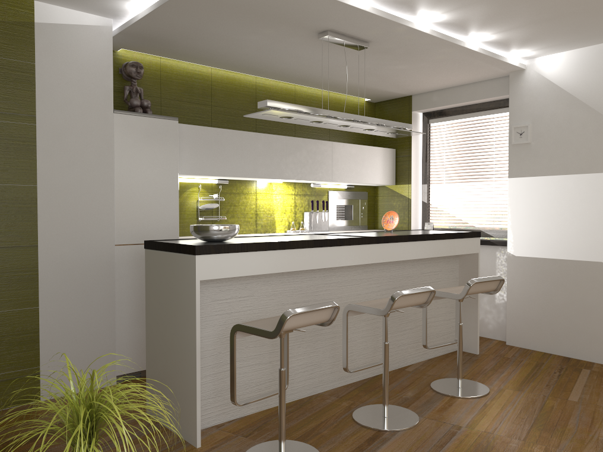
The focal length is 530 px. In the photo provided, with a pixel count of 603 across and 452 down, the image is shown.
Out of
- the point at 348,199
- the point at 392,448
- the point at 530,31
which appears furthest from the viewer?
the point at 348,199

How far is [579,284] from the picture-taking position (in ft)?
15.3

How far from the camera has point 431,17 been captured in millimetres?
3890

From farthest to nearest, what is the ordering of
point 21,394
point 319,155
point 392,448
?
point 319,155, point 21,394, point 392,448

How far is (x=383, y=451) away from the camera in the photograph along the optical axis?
114 inches

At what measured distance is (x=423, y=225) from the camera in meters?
6.24

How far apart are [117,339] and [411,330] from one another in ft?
7.88

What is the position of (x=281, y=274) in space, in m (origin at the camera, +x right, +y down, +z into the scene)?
(-0.13, 0.33, 3.57)

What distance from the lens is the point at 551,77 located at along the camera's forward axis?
4.82 metres

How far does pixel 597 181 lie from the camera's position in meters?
4.54

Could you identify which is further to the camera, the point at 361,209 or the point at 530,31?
the point at 361,209

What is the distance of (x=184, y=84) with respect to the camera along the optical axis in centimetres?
484

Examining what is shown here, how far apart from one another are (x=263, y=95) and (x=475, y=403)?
352 centimetres

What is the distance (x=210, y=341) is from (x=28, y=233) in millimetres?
1503

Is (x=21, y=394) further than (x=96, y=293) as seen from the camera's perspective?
No

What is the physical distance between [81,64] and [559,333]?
181 inches

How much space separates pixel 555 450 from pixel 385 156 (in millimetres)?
3899

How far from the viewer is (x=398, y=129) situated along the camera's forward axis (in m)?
4.30

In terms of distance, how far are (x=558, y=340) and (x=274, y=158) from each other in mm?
3142

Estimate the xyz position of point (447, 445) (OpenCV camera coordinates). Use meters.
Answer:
(0.82, 1.24, 2.97)

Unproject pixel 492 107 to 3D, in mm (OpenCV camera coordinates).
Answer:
(2012, -1255, 5554)

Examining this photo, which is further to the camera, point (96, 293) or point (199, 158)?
point (199, 158)

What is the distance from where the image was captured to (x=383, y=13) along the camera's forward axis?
3644mm
